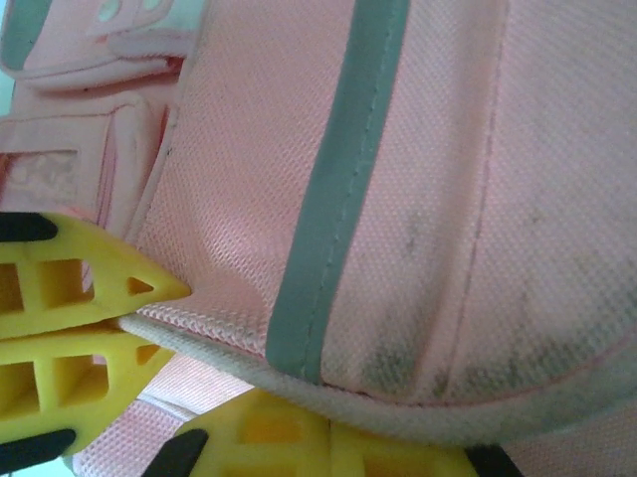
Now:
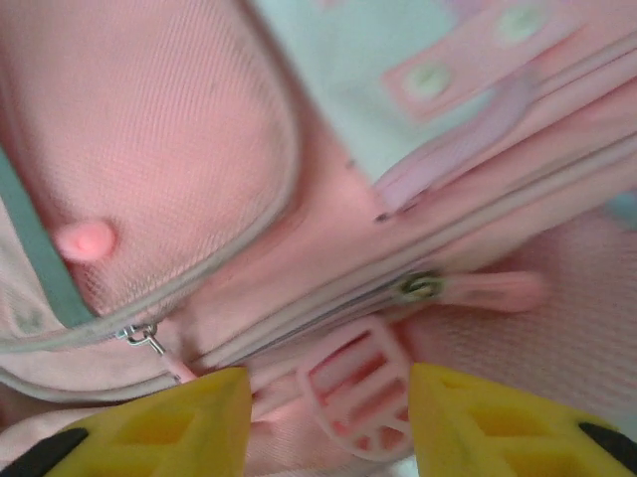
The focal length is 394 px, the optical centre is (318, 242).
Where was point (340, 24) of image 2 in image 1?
out of view
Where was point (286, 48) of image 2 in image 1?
out of view
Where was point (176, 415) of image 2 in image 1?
on the gripper
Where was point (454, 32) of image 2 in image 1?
out of view
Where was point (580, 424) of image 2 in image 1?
on the gripper
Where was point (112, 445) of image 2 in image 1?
on the gripper
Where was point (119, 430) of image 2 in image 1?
on the gripper
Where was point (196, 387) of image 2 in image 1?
on the gripper
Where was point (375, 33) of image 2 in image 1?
out of view
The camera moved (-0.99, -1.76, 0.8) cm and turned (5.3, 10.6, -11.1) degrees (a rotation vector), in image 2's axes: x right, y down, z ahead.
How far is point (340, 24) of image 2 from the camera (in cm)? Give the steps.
In image 1: out of view, so can't triangulate
Estimated depth ≈ 13.4 cm
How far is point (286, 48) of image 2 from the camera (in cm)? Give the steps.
In image 1: out of view, so can't triangulate
Estimated depth ≈ 13.8 cm
